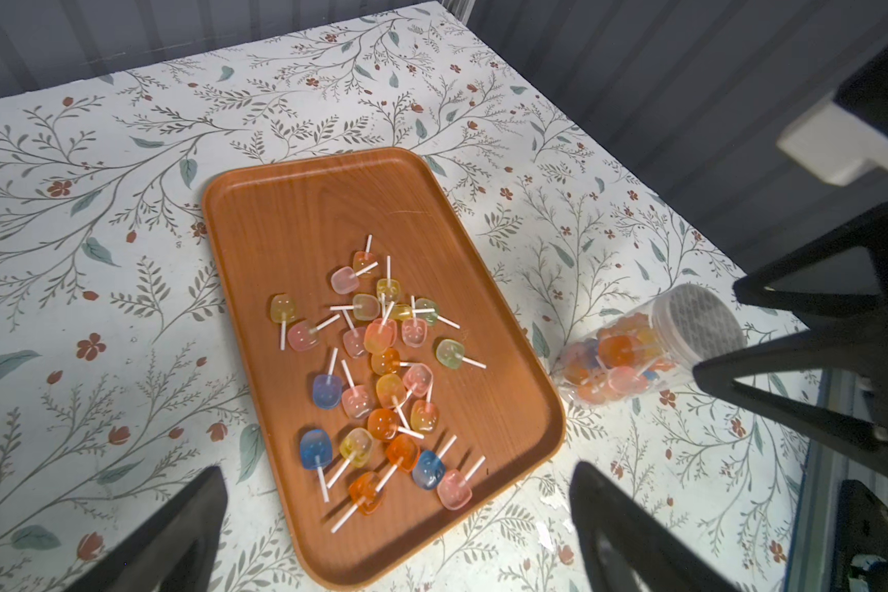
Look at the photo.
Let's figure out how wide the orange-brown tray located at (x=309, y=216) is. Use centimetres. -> 22.6
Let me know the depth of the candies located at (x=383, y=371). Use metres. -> 0.269
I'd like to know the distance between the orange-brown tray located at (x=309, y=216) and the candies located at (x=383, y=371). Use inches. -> 5.8
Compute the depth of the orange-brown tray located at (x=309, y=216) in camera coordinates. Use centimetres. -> 31.8
